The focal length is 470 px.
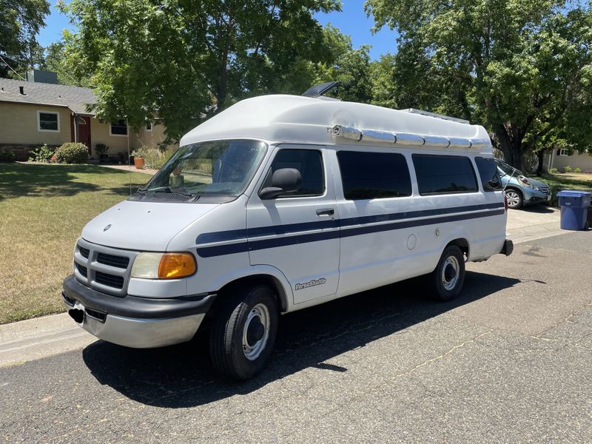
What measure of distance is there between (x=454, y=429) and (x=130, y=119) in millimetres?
13433

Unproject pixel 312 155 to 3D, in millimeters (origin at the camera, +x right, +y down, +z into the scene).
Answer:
(162, -643, 4543)

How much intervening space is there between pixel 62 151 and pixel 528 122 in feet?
75.1

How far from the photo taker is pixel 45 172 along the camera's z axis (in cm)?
1895

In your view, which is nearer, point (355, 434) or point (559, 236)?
point (355, 434)

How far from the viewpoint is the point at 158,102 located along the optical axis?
1363 cm

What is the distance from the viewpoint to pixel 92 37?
1351 cm

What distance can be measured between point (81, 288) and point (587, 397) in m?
4.21

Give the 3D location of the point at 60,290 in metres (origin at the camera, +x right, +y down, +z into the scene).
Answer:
(-2.98, 0.87, 5.92)

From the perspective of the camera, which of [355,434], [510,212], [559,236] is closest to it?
[355,434]

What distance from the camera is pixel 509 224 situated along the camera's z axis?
13.9m

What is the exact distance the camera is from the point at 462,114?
72.8ft

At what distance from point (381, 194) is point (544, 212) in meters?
13.6

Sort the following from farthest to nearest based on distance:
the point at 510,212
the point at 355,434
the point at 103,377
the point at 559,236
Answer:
the point at 510,212 > the point at 559,236 > the point at 103,377 > the point at 355,434

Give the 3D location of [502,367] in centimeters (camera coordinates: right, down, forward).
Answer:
(187, 132, 423)

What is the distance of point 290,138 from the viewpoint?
436cm

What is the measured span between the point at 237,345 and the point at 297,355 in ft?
2.90

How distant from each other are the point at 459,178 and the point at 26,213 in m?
9.11

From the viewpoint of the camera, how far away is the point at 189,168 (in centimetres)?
468

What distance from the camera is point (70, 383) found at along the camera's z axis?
12.8 ft

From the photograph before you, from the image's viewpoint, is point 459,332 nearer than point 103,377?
No

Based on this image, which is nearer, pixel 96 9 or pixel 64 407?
pixel 64 407

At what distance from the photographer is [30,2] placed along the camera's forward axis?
27.1 metres
